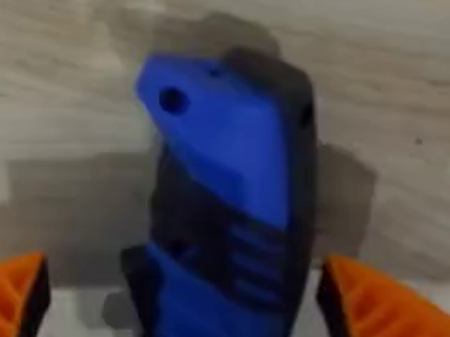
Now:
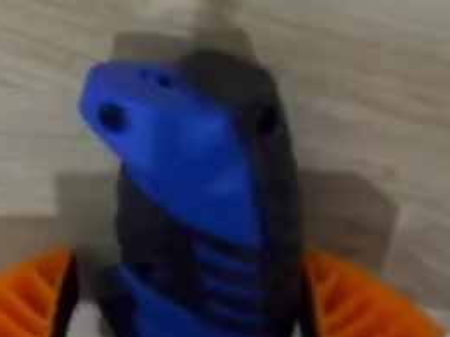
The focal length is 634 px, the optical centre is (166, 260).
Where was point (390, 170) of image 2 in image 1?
[351, 152]
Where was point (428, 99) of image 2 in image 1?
[380, 85]
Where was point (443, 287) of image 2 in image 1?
[408, 259]
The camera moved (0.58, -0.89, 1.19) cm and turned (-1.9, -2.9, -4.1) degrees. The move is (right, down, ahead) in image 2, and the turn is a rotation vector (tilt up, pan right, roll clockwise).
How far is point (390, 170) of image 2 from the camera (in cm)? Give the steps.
In image 1: (351, 152)
Lens distortion: small
Without the rotation = (351, 152) rotated by (1.9, 2.9, 4.1) degrees = (396, 143)
Disparity in y = 143 - 170 = -27 px
Pixels from centre = 143 - 260 = -117 px
Depth = (focal length * move down - pixels from centre * move ahead) / disparity = (634 * (-0.89) - (-117) * 1.19) / (-27) = (-564.26 - (-139.23)) / (-27) = -425.03 / (-27) = 15.7 cm
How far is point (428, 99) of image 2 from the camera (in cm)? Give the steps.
In image 1: (380, 85)
Lens distortion: small
Without the rotation = (380, 85) rotated by (1.9, 2.9, 4.1) degrees = (432, 76)
Disparity in y = 76 - 99 = -23 px
Pixels from centre = 76 - 260 = -184 px
Depth = (focal length * move down - pixels from centre * move ahead) / disparity = (634 * (-0.89) - (-184) * 1.19) / (-23) = (-564.26 - (-218.96)) / (-23) = -345.3 / (-23) = 15.0 cm
